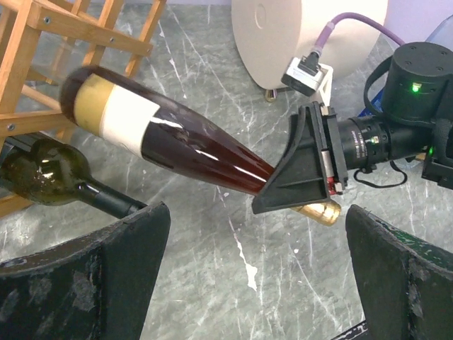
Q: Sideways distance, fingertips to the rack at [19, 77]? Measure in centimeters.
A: left by 22.2 cm
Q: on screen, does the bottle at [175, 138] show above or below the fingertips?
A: above
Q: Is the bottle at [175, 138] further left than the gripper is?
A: yes
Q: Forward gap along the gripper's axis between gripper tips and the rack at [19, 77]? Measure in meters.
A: 0.157 m
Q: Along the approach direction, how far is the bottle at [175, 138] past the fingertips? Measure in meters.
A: 0.143 m
